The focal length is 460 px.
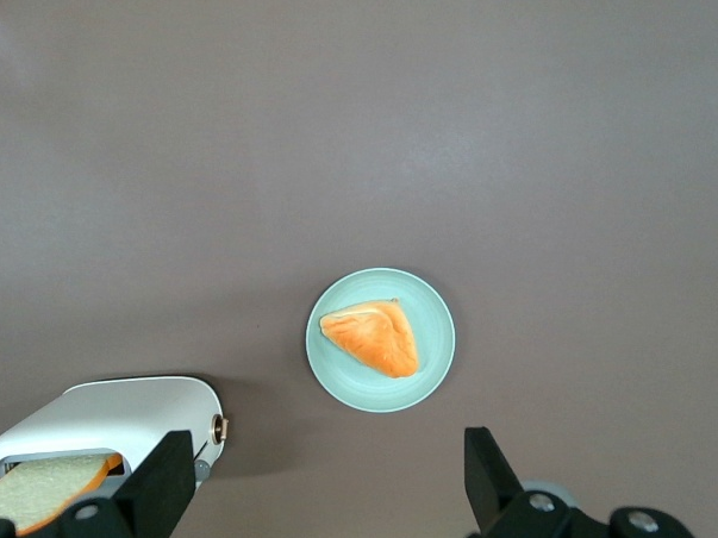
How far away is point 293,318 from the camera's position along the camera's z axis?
2.084 ft

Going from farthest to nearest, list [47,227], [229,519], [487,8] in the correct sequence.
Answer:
[229,519]
[47,227]
[487,8]

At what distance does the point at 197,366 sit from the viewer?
64.4 cm

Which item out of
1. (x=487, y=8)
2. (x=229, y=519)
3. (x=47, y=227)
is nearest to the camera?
(x=487, y=8)

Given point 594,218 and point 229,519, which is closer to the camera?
point 594,218

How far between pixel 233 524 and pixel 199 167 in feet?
1.699

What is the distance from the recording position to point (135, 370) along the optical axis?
0.645 meters

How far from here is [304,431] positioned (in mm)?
656

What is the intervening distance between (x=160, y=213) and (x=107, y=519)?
58.3 cm

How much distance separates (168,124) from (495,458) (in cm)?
61.4

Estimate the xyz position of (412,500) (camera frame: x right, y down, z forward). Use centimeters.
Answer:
(7.8, 33.9, 66.7)

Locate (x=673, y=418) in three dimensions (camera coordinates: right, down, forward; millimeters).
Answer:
(451, 215, 649)

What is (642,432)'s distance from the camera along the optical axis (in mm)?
652

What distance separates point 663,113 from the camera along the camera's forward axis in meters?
0.599

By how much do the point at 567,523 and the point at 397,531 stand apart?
677 mm

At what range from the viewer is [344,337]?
0.600 m

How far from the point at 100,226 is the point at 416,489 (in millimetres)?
578

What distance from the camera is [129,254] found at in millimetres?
626

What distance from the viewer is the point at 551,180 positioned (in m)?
0.610

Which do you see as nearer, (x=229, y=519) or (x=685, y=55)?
(x=685, y=55)

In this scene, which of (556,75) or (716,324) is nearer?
(556,75)

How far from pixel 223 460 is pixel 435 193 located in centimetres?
48.4

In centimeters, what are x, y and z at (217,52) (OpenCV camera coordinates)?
(-18.4, -28.1, 59.2)
